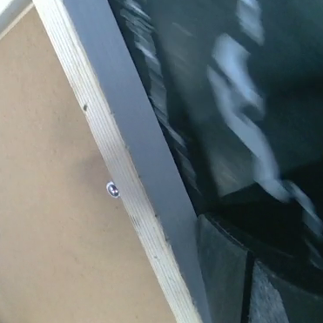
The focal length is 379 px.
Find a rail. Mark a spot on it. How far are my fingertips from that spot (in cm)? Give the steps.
Where the fingertips would meet: pixel (93, 220), depth: about 14.9 cm
Rail: pixel (109, 137), depth: about 13.8 cm
Forward = object depth - fingertip depth = 13.8 - 14.9 = -1.1 cm
Right of the fingertips: about 0.6 cm
Down from the fingertips: about -3.2 cm
Total distance = sqrt(forward^2 + right^2 + down^2) = sqrt((-1.1)^2 + 0.6^2 + (-3.2)^2) = 3.4 cm
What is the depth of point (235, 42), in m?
0.111
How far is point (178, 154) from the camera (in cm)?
14.5
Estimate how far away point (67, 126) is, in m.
0.174
